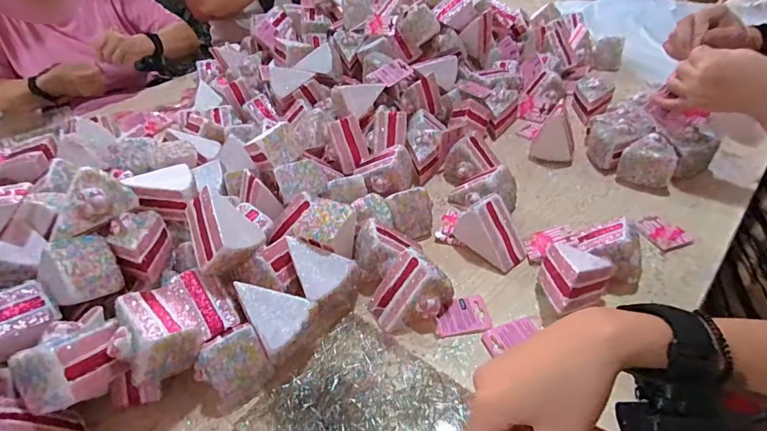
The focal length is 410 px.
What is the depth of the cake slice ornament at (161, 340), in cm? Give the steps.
Edge pixels: (153, 290), (173, 375)
Real size ≈ 8.3 cm
Size in pixels = √((173 − 153)² + (375 − 290)²) = 87 px
Distance = focal length × real size / size in pixels = 410 × 8.3 / 87 = 39.1 cm
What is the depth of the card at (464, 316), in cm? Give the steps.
Edge pixels: (435, 332), (492, 323)
Real size ≈ 6.3 cm
Size in pixels = √((492 − 435)² + (332 − 323)²) = 58 px
Distance = focal length × real size / size in pixels = 410 × 6.3 / 58 = 44.5 cm
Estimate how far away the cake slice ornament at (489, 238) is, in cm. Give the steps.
Edge pixels: (470, 206), (517, 265)
Real size ≈ 9.2 cm
Size in pixels = √((517 − 470)² + (265 − 206)²) = 75 px
Distance = focal length × real size / size in pixels = 410 × 9.2 / 75 = 50.3 cm
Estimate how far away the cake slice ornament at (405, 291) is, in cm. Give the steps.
Edge pixels: (432, 262), (387, 333)
Real size ≈ 9.1 cm
Size in pixels = √((432 − 387)² + (333 − 262)²) = 84 px
Distance = focal length × real size / size in pixels = 410 × 9.1 / 84 = 44.4 cm
